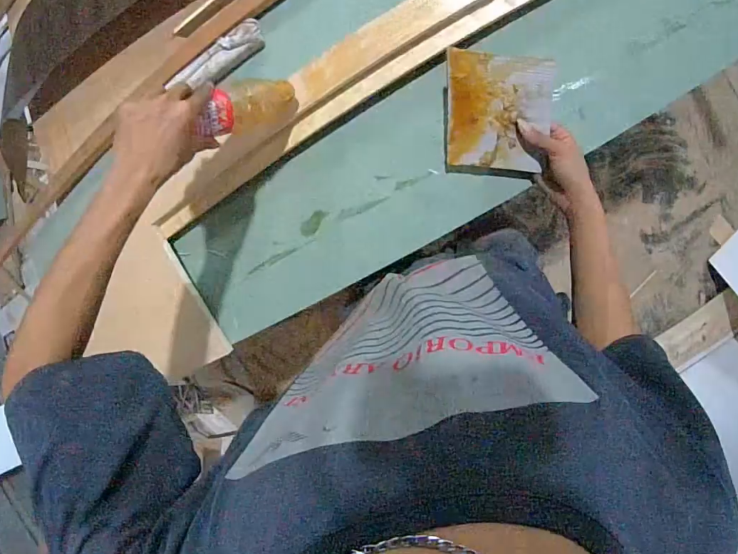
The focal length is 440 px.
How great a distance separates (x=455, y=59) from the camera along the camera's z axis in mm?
467

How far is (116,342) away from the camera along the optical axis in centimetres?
75.7

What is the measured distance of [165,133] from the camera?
368 millimetres

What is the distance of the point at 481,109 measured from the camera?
1.602ft

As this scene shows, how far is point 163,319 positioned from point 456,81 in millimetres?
589

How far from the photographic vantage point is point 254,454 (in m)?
0.260

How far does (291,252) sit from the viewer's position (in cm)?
64.9

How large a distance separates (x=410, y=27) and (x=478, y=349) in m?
0.414

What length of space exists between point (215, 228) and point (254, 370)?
1.055 m

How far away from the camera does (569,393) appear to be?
0.241m

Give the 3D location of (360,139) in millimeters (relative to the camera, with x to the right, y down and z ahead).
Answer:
(-9, -191, 593)

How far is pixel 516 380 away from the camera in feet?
0.849

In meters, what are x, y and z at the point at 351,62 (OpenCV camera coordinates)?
(-0.015, -0.276, 0.520)

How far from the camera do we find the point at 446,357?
0.969 ft

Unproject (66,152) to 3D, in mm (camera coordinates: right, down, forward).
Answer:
(-665, -277, 778)
